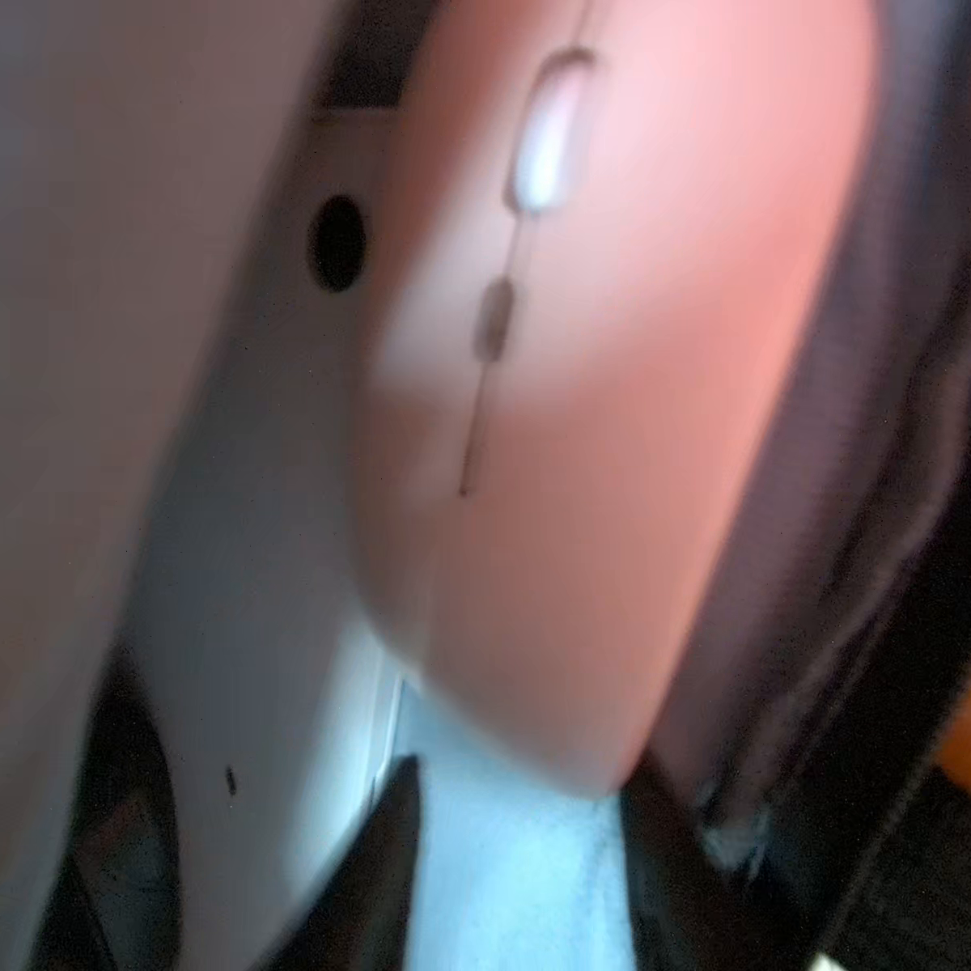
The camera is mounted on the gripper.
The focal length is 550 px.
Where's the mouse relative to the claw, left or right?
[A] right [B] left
[A]
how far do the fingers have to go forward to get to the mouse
1.4 centimeters
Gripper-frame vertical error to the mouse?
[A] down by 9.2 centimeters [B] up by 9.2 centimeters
[B]
